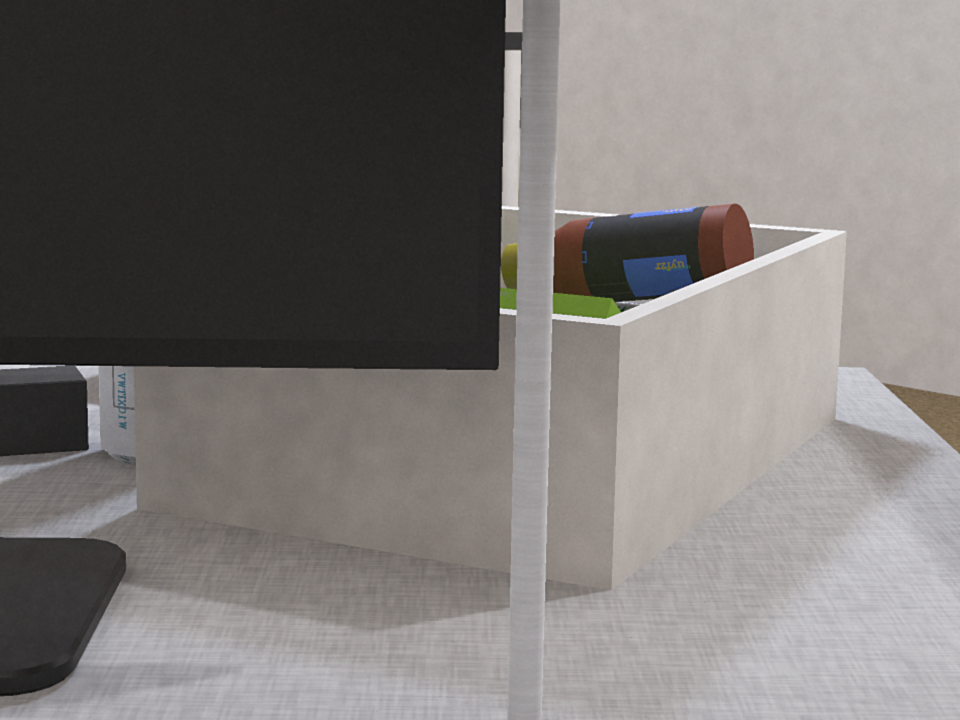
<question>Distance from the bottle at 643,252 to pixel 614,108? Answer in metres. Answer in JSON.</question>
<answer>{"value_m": 3.818}</answer>
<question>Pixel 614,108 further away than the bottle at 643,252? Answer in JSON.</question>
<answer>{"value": true}</answer>
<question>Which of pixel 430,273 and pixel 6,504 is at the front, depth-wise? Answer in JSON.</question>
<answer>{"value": "pixel 430,273"}</answer>
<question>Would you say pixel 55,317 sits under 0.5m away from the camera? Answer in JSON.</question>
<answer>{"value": false}</answer>
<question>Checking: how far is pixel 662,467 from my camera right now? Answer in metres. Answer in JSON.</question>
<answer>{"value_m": 0.834}</answer>
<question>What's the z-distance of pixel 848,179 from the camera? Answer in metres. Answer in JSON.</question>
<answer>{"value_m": 4.322}</answer>
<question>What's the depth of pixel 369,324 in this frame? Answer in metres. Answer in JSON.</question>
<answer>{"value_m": 0.714}</answer>
